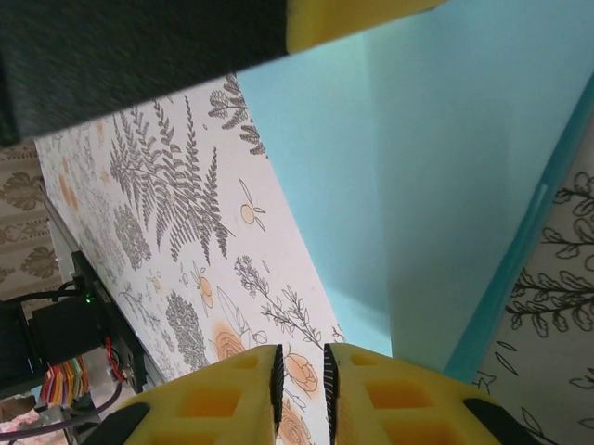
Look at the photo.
depth check: the paper at (436, 167) vs pixel (124, 255), which is farther
In this photo, of the paper at (436, 167) and pixel (124, 255), the more distant one is pixel (124, 255).
does the camera sit more than 60 millimetres from pixel (316, 222)
(Y/N)
Y.
Depth ordering question: pixel (74, 114) in front of pixel (363, 134) relative to the camera? (Y/N)
Y.
Between pixel (110, 252) and pixel (489, 310), what's closest to the camera?
Comparing pixel (110, 252) with pixel (489, 310), the nearer to the camera is pixel (489, 310).
Give me the direct distance from the paper at (436, 167) to pixel (74, 114). Roughly is fine.
A straight line from the paper at (436, 167) to pixel (74, 114) would be 68 millimetres long.
